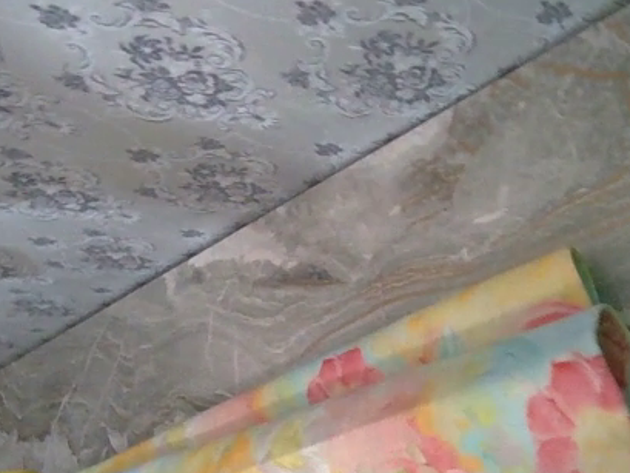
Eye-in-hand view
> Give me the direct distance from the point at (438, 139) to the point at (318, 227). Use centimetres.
About 7.8 cm.
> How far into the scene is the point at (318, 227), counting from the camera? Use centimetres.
About 30.6 cm.
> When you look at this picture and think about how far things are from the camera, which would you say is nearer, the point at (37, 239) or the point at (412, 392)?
The point at (412, 392).
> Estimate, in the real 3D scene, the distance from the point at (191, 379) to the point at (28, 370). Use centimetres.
About 26.7 cm.
